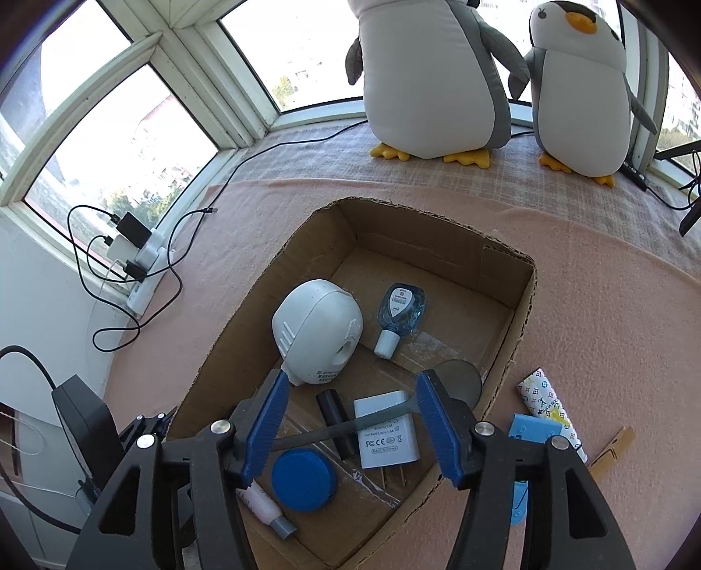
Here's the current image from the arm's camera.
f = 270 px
Say which is more distant from the camera: pixel x=460, y=401 or pixel x=263, y=356.
A: pixel x=460, y=401
B: pixel x=263, y=356
Answer:
B
Along the viewing direction, how far away is pixel x=123, y=365?
A: 53.9 cm
B: 33.8 cm
C: 21.1 cm
Answer:
B
Measure the straight-line distance from pixel x=366, y=245 to pixel x=238, y=204.
A: 25.8 cm
B: 11.9 cm
Answer:
A
